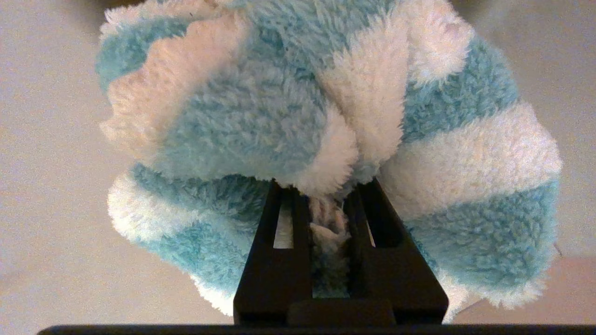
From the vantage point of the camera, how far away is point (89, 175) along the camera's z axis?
0.875ft

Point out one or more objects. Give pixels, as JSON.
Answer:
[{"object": "cloth", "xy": [298, 116]}]
